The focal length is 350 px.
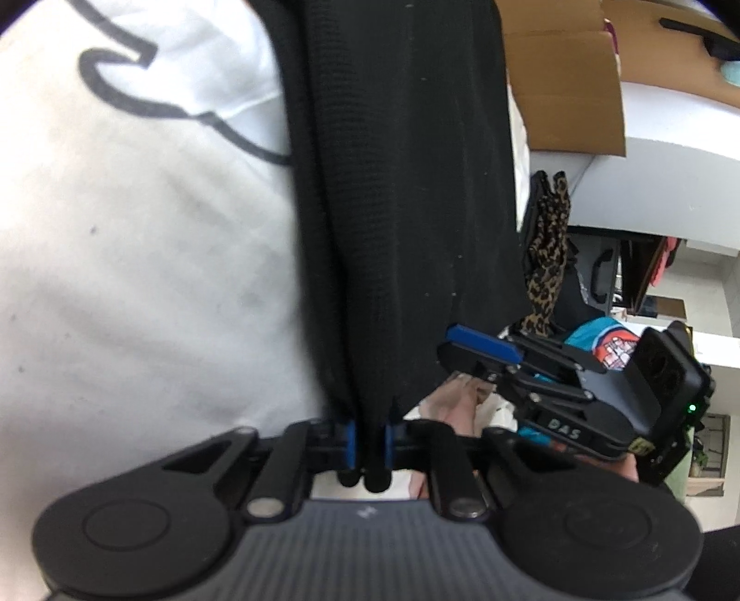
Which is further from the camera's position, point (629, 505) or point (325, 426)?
point (325, 426)

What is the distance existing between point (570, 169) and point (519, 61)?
226mm

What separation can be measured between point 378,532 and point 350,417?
0.189 ft

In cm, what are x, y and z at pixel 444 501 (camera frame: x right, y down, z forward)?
(1.7, 3.6, 6.5)

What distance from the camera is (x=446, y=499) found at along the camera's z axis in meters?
0.07

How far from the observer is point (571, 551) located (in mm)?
45

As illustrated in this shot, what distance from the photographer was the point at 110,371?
6.4 cm

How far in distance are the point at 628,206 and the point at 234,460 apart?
748 millimetres

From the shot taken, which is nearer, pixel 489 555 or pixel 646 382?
pixel 489 555

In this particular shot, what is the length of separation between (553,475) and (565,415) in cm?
11.6

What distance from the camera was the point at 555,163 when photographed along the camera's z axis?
517 mm

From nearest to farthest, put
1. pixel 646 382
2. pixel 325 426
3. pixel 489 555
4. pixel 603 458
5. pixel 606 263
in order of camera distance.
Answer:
pixel 489 555 < pixel 325 426 < pixel 603 458 < pixel 646 382 < pixel 606 263

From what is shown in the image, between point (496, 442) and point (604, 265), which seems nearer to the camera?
point (496, 442)

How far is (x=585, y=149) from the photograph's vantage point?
1.482 feet

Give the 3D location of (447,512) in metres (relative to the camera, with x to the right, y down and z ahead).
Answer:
(0.017, 0.037, 0.062)

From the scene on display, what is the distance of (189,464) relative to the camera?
7.9 centimetres

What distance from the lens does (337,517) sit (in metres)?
0.06

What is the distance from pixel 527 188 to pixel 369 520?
554mm

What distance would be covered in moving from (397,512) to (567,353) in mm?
220

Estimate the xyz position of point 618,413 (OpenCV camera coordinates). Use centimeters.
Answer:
(16.2, 5.2, 17.4)

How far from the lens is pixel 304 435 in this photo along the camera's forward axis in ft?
0.31

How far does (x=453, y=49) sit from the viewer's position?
0.16m

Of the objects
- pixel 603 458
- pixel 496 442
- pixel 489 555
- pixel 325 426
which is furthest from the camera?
pixel 603 458
